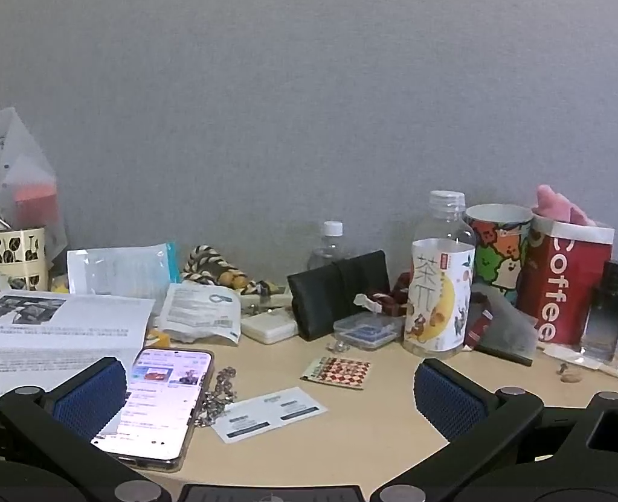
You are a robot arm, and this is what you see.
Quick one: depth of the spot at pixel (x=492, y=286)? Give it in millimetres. 529
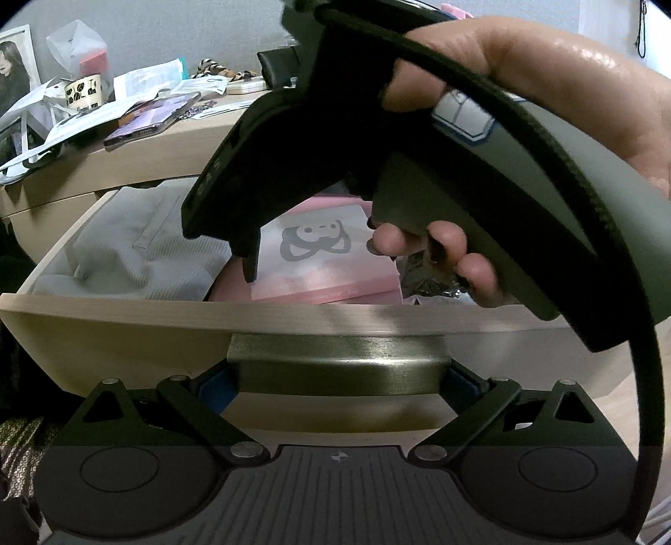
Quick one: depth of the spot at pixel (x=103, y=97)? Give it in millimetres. 384
